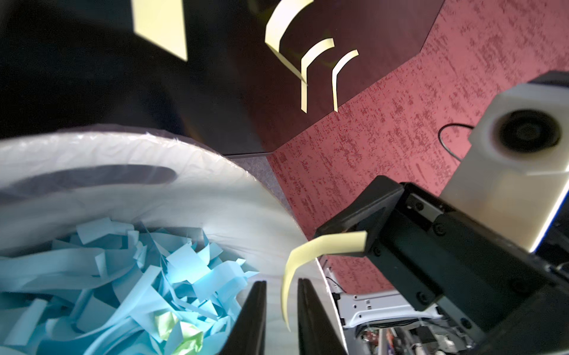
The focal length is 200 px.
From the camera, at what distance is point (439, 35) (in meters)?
0.562

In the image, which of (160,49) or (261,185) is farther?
(261,185)

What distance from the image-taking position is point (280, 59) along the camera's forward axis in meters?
0.177

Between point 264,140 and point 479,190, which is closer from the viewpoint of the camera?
point 479,190

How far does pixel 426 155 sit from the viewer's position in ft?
2.029

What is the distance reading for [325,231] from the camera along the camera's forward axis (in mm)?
130

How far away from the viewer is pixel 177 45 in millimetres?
117

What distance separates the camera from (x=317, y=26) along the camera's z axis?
0.161 meters

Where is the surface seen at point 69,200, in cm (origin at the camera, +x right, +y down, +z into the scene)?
(-14.3, 1.6, 13.3)

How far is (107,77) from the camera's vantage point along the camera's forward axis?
0.115 metres

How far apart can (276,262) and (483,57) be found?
73.6 cm

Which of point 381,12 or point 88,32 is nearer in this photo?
point 88,32

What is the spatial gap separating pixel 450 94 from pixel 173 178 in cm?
73.6

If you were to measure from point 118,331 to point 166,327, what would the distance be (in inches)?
1.15

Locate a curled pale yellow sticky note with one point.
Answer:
(311,249)

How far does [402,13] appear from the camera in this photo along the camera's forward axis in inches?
8.21

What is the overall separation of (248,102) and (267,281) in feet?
0.582

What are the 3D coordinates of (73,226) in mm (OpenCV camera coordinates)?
(-155, 35, 147)
